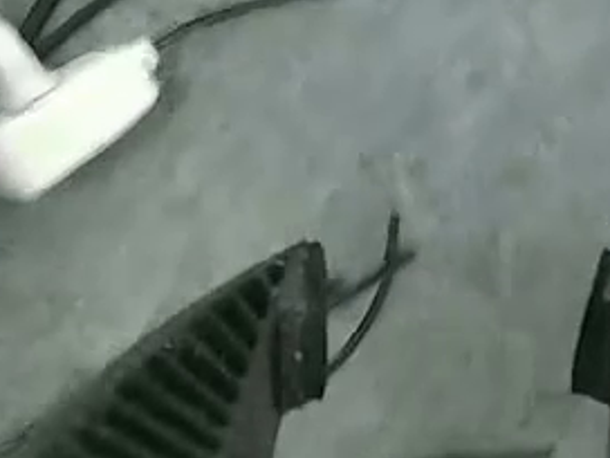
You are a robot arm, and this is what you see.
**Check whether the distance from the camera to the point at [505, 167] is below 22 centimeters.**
No.

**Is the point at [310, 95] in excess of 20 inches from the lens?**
No.

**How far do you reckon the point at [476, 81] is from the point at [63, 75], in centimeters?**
14.7 centimeters.

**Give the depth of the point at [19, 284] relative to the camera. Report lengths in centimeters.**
31.1 centimeters.

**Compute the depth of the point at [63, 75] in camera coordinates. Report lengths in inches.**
11.6 inches.

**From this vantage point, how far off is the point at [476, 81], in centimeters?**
36.2 centimeters.

